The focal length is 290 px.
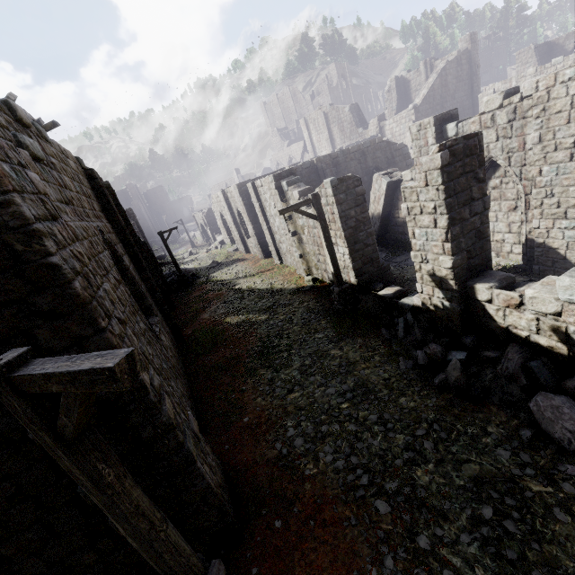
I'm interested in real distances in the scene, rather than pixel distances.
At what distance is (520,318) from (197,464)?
7023 mm

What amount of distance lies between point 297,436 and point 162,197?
8216 cm

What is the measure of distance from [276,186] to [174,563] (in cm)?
1431

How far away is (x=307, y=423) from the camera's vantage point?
23.0 ft

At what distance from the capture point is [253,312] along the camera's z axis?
14.4 meters

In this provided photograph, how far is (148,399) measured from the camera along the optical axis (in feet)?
13.2

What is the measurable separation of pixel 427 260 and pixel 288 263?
1297cm

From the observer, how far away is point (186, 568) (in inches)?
134

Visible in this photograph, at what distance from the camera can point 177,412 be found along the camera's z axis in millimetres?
4918

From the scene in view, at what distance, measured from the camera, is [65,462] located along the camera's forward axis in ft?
8.63

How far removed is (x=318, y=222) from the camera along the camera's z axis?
33.1ft

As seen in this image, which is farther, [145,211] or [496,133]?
[145,211]

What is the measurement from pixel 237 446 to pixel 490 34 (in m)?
86.6

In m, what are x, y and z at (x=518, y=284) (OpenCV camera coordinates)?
(5.34, -0.07, 6.64)

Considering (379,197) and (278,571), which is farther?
(379,197)

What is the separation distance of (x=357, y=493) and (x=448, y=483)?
5.14 feet

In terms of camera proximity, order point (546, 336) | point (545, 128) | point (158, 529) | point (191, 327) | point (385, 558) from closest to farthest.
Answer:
1. point (158, 529)
2. point (385, 558)
3. point (546, 336)
4. point (545, 128)
5. point (191, 327)

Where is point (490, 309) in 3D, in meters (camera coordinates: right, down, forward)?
(4.81, 0.52, 6.80)

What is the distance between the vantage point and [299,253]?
53.2 ft

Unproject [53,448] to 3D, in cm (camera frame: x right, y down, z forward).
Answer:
(-208, 144, 256)

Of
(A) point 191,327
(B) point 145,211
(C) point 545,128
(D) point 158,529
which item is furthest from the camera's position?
(B) point 145,211

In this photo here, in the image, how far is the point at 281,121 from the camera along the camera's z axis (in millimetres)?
72500
